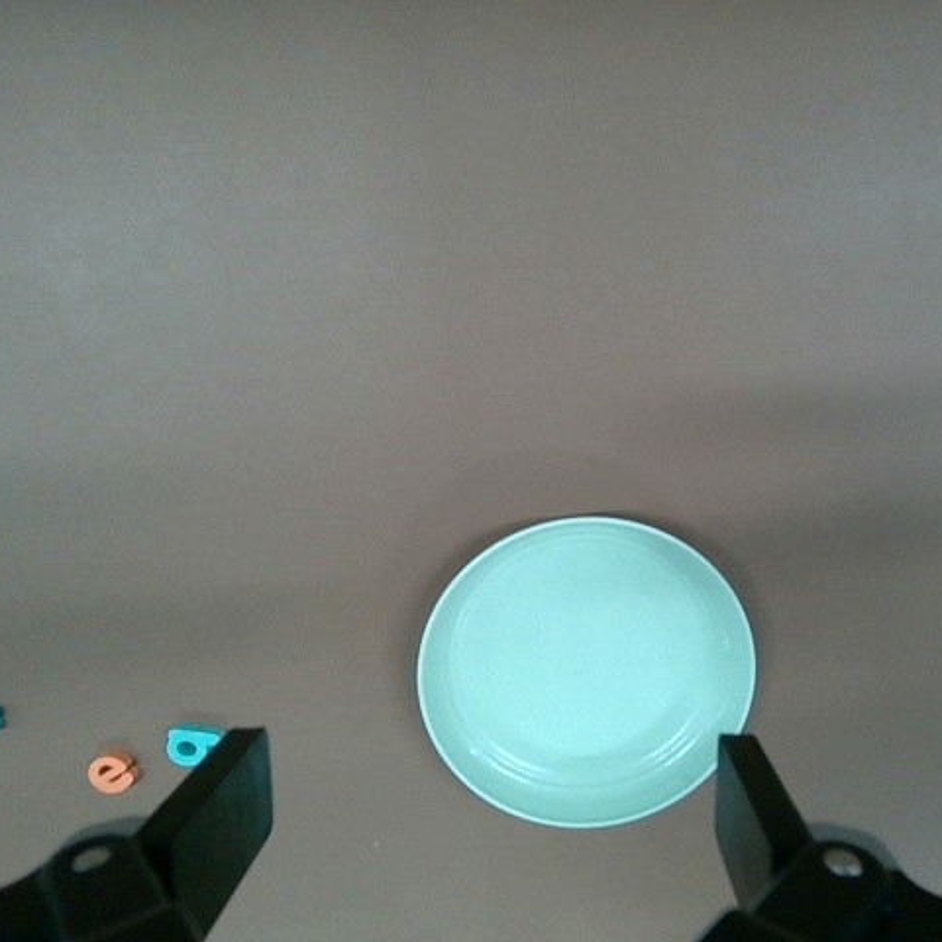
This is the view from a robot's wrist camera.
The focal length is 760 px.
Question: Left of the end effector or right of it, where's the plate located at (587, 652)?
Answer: right

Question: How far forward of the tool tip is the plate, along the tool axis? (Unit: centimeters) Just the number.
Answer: 29.0

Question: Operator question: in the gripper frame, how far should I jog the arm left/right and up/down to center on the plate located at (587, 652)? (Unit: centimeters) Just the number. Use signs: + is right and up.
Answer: 3.6, -8.3

